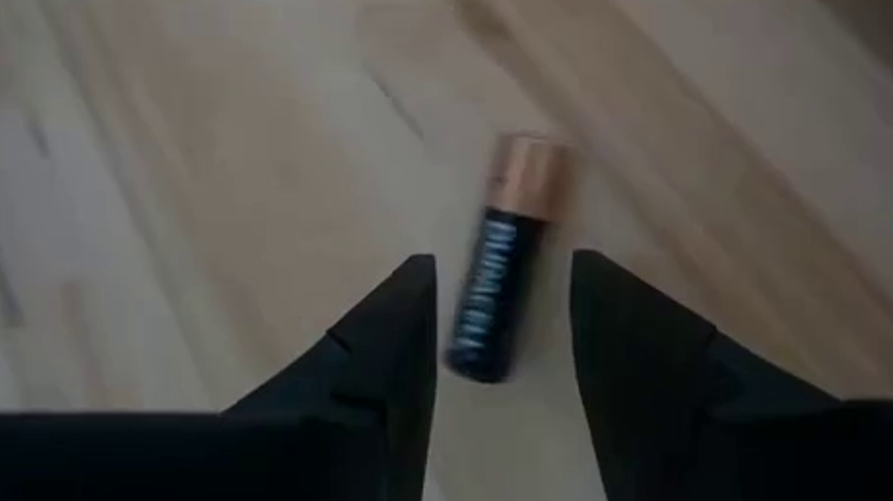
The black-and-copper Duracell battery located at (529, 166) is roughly 1cm across.
